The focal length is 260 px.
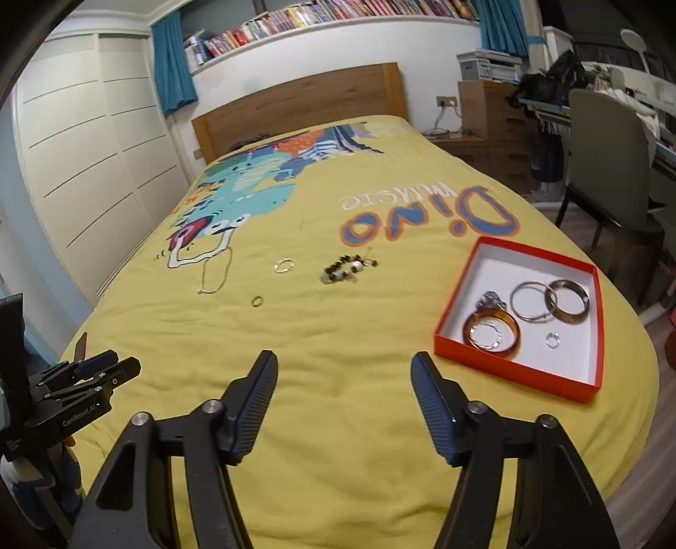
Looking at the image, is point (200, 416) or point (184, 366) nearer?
point (200, 416)

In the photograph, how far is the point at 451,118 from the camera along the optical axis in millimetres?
1548

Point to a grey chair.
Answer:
(609,160)

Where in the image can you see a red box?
(454, 338)

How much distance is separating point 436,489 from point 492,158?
1.84m

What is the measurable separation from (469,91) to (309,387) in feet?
6.45

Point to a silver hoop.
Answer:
(530, 300)

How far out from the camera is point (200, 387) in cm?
29.9

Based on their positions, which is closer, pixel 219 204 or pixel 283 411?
pixel 283 411

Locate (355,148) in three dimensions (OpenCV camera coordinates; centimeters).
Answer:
(5.1, -66.3, 110.8)

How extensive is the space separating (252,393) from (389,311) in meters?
0.27

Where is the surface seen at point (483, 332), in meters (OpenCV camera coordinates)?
(0.166, 0.053, 0.276)

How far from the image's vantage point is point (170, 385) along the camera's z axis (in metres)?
0.31

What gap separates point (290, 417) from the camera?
0.811ft

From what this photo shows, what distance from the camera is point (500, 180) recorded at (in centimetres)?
147.1

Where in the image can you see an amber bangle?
(490, 330)

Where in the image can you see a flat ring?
(284, 265)

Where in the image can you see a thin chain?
[216, 270]

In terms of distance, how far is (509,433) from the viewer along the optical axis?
6.1 cm

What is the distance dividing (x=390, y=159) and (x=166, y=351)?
0.91 m

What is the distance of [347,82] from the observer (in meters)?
1.36

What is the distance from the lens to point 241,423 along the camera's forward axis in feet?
0.22

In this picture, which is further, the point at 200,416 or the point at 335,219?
the point at 335,219
